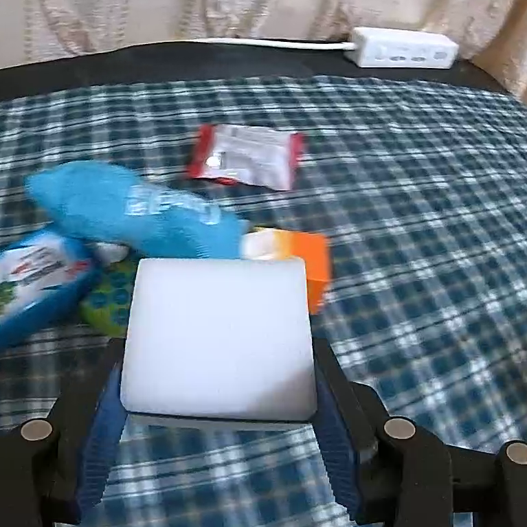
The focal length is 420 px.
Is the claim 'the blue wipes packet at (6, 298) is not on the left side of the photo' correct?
no
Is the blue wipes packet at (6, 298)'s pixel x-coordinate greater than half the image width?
no
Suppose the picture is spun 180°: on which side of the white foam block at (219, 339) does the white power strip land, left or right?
left
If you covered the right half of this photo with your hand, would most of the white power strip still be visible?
no
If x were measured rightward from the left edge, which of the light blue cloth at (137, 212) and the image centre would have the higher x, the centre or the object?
the centre
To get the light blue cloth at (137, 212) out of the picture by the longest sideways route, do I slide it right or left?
right
